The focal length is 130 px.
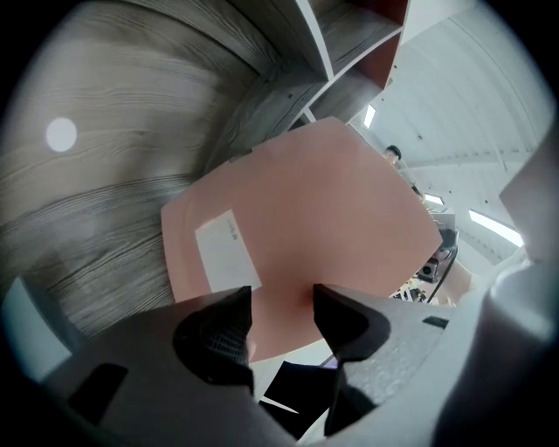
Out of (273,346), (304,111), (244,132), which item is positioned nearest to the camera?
(273,346)

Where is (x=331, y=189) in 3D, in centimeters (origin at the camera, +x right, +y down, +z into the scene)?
(4.6, -3.0, 11.2)

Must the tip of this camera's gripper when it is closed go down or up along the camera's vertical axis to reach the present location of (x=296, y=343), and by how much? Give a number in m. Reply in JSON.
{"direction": "down", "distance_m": 0.046}

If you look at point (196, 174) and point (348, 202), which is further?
point (196, 174)

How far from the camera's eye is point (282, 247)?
0.358 ft

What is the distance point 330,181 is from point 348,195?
0.069 ft

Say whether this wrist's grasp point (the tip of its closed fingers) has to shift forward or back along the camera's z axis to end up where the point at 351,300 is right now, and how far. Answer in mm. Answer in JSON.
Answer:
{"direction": "back", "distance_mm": 52}

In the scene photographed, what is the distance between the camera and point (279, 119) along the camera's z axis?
7.74 inches

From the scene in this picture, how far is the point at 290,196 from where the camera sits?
11.7cm

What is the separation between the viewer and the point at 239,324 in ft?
0.232

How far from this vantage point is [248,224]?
0.119 metres

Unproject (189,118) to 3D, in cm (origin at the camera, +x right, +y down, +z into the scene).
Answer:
(-16.4, -19.0, 17.2)

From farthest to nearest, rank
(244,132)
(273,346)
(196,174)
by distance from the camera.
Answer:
(196,174) > (244,132) > (273,346)

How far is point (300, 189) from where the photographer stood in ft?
0.386

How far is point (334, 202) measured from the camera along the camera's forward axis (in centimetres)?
10.9

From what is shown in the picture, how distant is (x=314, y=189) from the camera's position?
115mm

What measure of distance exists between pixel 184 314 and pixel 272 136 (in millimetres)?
263

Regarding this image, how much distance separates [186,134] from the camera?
0.196m

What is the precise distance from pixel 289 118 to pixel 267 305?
265 mm

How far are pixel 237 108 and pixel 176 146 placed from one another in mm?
147

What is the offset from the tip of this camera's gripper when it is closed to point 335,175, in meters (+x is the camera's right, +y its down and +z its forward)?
(0.044, -0.099, 0.005)

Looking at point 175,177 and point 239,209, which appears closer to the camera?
point 239,209

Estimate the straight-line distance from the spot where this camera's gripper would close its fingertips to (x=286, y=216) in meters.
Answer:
0.060

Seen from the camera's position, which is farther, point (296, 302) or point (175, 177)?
point (175, 177)

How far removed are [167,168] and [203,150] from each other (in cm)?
9.3

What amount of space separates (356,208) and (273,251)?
8.1 centimetres

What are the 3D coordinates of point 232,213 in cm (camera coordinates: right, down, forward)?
(-4.6, -1.0, 12.4)
